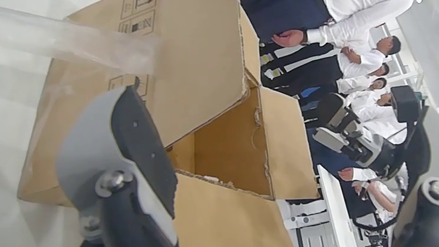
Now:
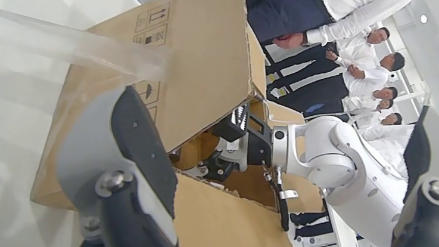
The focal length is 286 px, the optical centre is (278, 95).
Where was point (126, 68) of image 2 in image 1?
[111, 60]
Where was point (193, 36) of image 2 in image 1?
[183, 25]
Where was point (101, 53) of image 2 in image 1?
[83, 45]
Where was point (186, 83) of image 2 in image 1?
[176, 76]
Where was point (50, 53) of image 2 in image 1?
[27, 47]
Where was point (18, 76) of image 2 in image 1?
out of view
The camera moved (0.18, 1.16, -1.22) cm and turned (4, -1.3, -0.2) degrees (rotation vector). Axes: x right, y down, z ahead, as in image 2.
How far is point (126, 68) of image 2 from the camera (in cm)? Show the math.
Match in image 1: (111, 60)
Lens distortion: small
With the camera's turn undone = (111, 60) rotated by (-4, 1.3, 0.2) degrees = (121, 80)
Shift in y = 80 - 68 = 12 px
Pixels from centre = 80 - 95 = -15 px
Depth = (focal length * move down - pixels from centre * move ahead) / shift = (286 * 1.16 - (-15) * (-1.22)) / 12 = (331.76 - 18.3) / 12 = 313.46 / 12 = 26.1 cm
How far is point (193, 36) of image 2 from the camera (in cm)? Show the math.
Match in image 1: (183, 25)
Lens distortion: small
With the camera's turn undone = (183, 25) rotated by (-4, 1.3, 0.2) degrees = (192, 46)
Shift in y = 46 - 36 = 10 px
Pixels from centre = 46 - 95 = -49 px
Depth = (focal length * move down - pixels from centre * move ahead) / shift = (286 * 1.16 - (-49) * (-1.22)) / 10 = (331.76 - 59.78) / 10 = 271.98 / 10 = 27.2 cm
